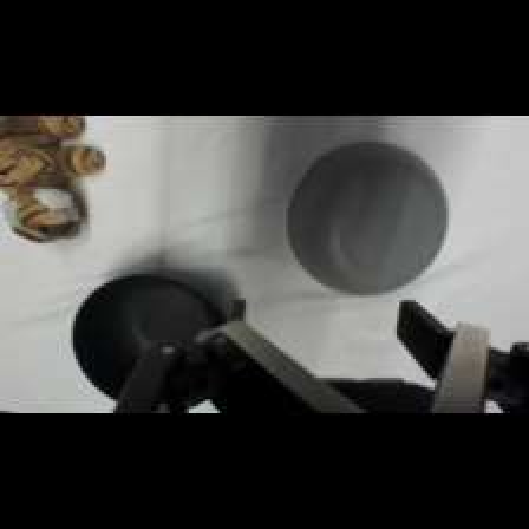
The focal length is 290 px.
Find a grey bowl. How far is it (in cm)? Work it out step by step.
Position in the image: (369, 218)
Edge pixels: (289, 218), (447, 218)
Size in pixels = 447 − 289 = 158 px
True size ≈ 15.4 cm
Depth = focal length × true size ÷ size in pixels = 290 × 15.4 ÷ 158 = 28.3 cm
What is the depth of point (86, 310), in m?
0.299
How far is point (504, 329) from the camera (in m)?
0.376
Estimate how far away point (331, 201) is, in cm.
27.1
